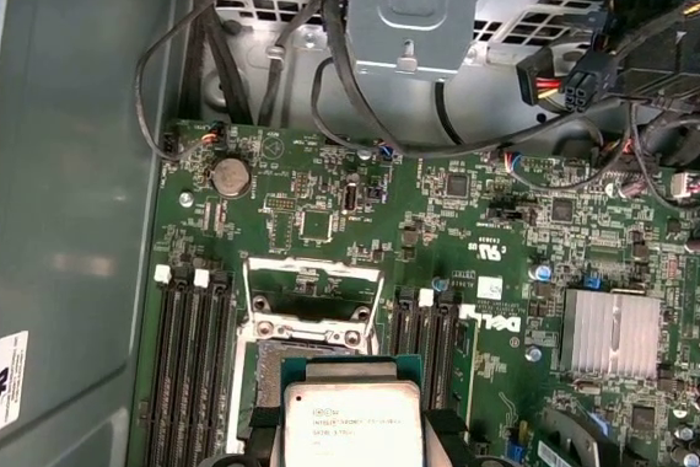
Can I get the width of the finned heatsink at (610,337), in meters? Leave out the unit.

0.046

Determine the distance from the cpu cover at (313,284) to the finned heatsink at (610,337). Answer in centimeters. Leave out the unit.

15.5

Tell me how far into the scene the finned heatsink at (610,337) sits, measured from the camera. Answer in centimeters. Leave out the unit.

24.7

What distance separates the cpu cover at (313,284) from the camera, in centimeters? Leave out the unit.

26.2

